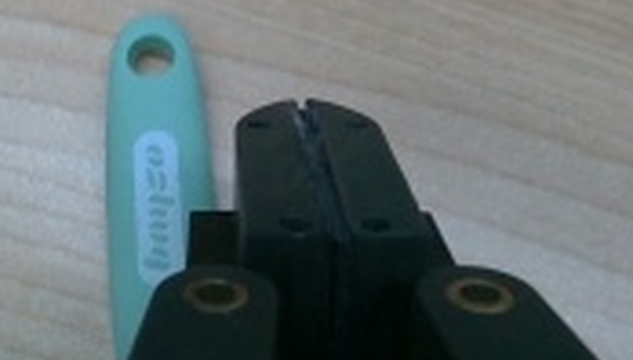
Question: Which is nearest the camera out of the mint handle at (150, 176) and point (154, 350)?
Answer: That would be point (154, 350).

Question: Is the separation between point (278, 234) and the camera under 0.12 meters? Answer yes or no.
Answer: Yes

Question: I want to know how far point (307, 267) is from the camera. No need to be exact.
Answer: Close to 8 centimeters.

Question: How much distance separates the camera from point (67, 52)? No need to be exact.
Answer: Point (67, 52) sits about 14 centimeters away.

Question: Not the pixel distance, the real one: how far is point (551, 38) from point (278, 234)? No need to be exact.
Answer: roughly 9 centimeters

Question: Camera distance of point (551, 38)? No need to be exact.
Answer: The camera is 15 centimeters from point (551, 38).

